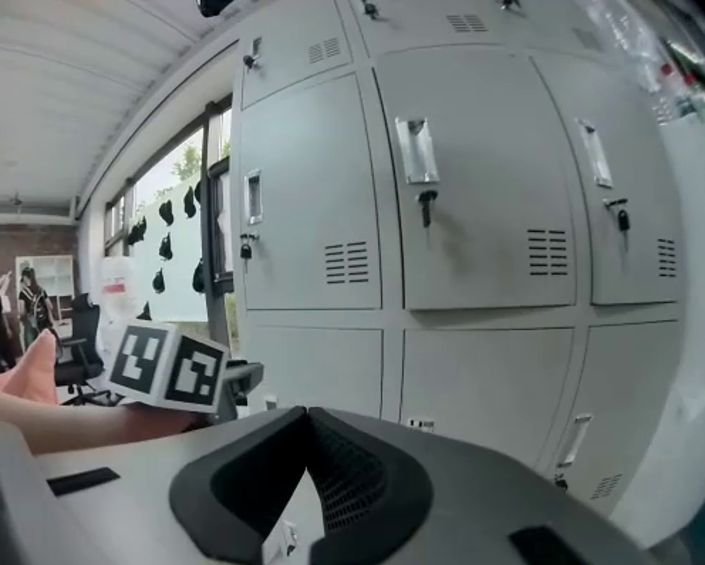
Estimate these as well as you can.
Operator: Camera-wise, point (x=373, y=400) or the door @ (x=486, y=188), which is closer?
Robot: The door @ (x=486, y=188)
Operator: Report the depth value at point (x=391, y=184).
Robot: 30.9 centimetres
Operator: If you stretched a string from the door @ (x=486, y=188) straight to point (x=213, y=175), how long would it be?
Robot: 167.8 centimetres
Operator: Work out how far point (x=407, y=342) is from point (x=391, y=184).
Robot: 22.9 centimetres
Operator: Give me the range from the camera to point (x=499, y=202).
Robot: 26.8 centimetres
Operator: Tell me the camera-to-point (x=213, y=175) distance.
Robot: 128.6 centimetres
